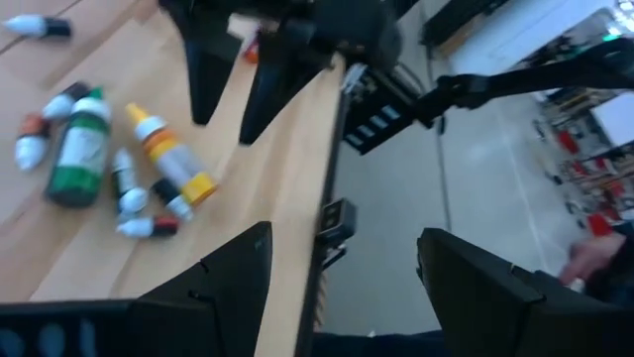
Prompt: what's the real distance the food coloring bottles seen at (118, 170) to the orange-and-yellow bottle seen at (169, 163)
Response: 4.3 cm

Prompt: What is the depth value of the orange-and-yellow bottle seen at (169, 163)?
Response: 30.9 cm

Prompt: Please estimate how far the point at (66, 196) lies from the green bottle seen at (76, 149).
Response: 3.9 cm

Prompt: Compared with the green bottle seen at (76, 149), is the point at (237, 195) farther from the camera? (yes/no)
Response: yes

